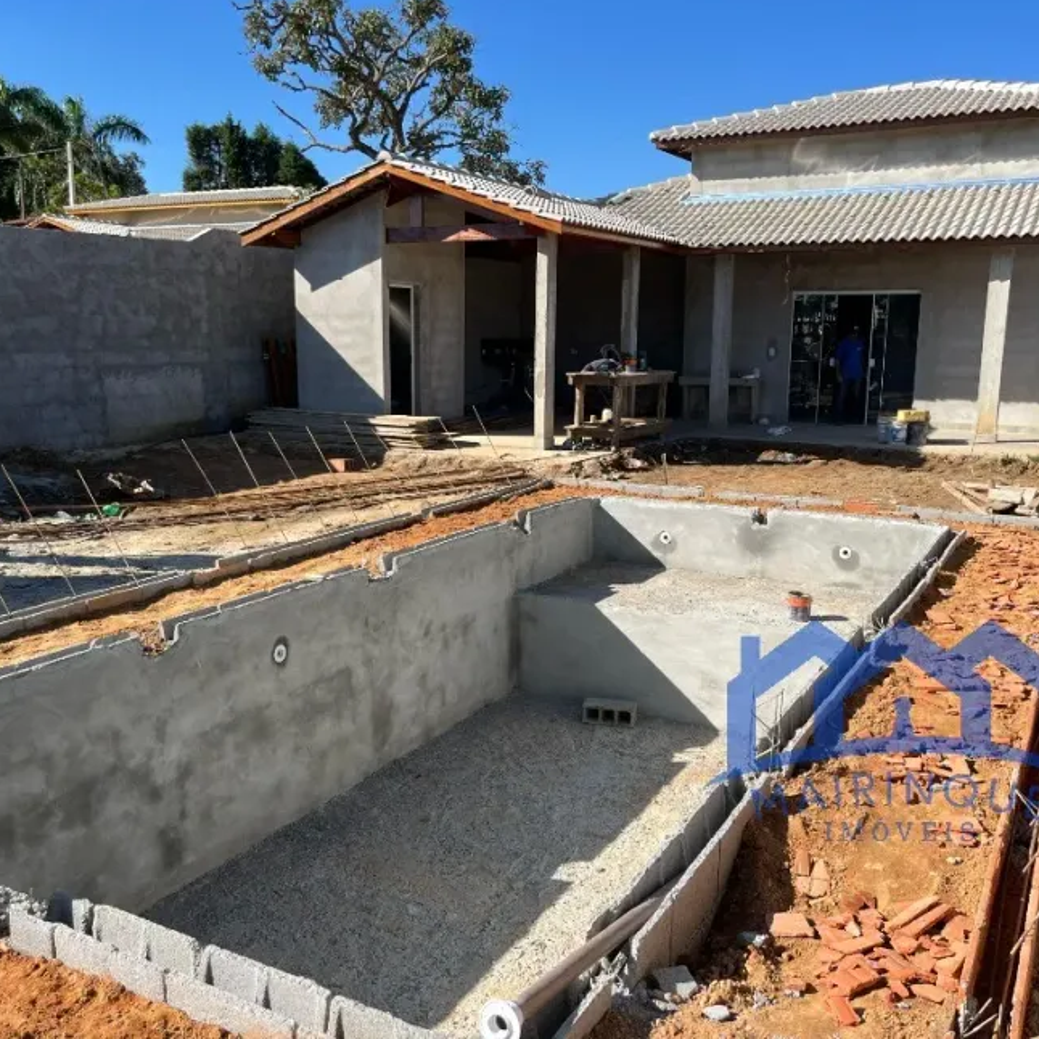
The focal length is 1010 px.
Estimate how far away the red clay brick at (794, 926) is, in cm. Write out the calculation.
Edges: (768, 930), (814, 930)
True span ≈ 20.5 cm
Apparent span = 814 - 768 = 46 px
Depth = focal length × true span / apparent span = 1010 × 20.5 / 46 = 450.1 cm
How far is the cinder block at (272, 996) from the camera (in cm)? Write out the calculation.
Edges: (201, 953), (327, 1016)
True span ≈ 40.8 cm
Apparent span = √((327 - 201)² + (1016 - 953)²) = 141 px
Depth = focal length × true span / apparent span = 1010 × 40.8 / 141 = 292.3 cm
